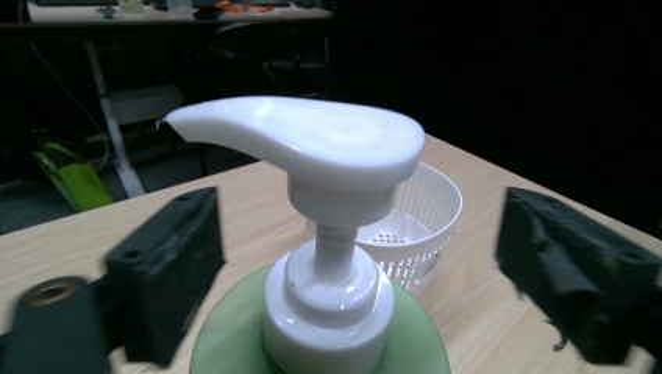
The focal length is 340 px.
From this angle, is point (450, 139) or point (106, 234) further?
point (450, 139)

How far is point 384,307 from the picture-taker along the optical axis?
0.081 m

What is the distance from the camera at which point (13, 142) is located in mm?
1252

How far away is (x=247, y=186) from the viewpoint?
50.0cm

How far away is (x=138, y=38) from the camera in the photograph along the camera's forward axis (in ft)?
3.056

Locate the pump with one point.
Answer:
(302, 144)

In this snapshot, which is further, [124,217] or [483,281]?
[124,217]

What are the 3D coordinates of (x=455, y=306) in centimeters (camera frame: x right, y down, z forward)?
(12.7, 12.2, 34.5)

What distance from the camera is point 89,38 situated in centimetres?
86.9

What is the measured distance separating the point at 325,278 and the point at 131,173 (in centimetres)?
175.2

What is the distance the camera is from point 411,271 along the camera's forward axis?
0.961 feet

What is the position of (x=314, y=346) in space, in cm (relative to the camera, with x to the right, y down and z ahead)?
(-0.4, 3.9, 8.3)

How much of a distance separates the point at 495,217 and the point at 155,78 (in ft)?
6.089

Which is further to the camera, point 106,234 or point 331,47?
point 331,47

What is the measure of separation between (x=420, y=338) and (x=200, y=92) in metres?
1.361

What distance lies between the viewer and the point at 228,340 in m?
0.104

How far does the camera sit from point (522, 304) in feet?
1.156

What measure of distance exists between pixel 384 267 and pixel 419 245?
1.31 inches
